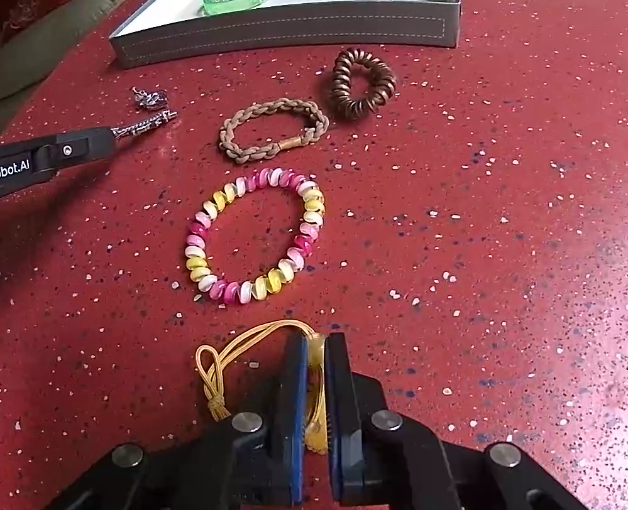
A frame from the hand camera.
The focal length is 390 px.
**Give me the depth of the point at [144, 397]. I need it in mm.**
146mm

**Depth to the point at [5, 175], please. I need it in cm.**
10.5cm

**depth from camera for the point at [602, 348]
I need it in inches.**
4.9in

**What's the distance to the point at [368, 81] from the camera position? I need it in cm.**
22.7cm

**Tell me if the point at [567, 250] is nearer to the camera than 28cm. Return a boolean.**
true

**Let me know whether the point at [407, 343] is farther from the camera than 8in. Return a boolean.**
false

